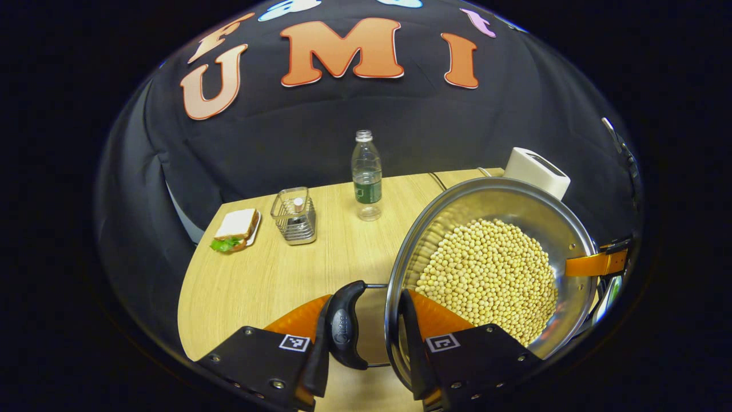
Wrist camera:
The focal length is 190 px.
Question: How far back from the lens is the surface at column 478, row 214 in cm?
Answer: 19.5 centimeters

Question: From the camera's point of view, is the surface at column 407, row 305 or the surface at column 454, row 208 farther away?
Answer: the surface at column 454, row 208

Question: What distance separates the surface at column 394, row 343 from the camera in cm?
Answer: 8.8 centimeters

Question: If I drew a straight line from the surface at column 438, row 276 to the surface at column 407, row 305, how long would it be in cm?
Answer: 7.3 centimeters

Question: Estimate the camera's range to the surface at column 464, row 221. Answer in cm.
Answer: 19.6 centimeters

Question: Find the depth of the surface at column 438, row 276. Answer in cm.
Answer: 16.6 centimeters

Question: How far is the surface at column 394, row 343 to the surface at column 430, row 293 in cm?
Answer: 8.2 centimeters

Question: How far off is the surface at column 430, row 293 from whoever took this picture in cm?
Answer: 15.6 centimeters

